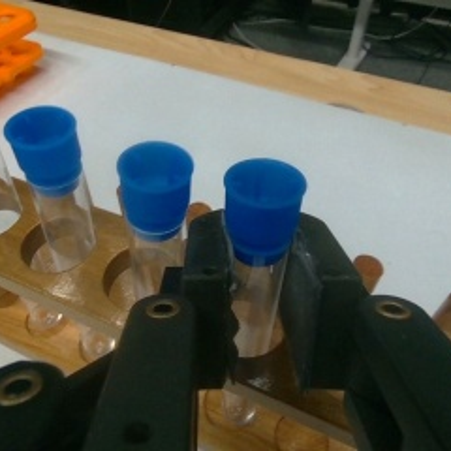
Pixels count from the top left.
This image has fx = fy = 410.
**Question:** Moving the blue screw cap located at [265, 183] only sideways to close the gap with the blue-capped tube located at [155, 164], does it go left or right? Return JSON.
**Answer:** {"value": "left"}

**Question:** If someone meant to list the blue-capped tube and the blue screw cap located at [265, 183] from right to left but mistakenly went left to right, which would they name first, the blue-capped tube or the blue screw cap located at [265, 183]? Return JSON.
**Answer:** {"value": "the blue-capped tube"}

